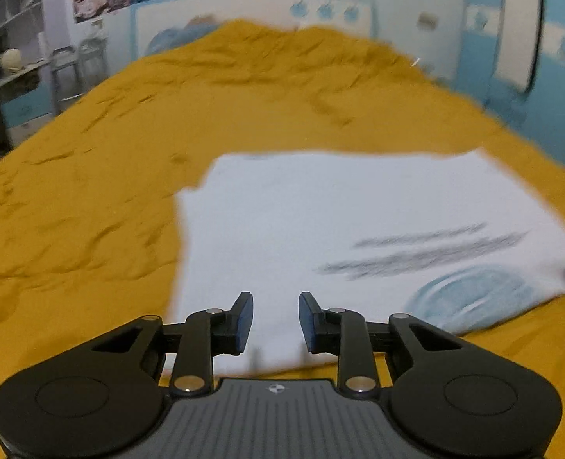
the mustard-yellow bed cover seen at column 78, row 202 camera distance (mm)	343
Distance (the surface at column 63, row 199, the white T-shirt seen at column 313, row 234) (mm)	370
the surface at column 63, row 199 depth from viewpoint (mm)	348
